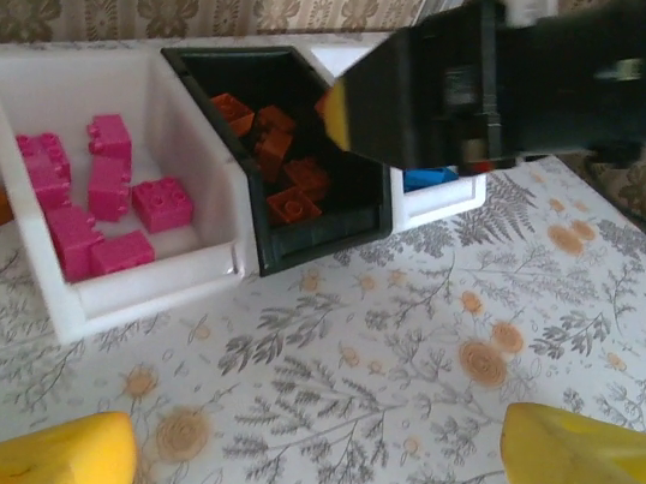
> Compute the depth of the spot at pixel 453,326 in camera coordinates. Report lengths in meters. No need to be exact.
roughly 0.37m
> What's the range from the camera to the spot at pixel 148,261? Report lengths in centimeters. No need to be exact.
roughly 28cm
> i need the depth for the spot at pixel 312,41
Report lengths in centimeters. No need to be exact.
roughly 60cm
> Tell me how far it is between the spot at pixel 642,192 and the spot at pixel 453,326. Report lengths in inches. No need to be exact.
roughly 16in
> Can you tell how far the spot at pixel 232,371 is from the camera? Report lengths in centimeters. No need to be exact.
roughly 28cm
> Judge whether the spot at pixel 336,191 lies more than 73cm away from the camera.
no
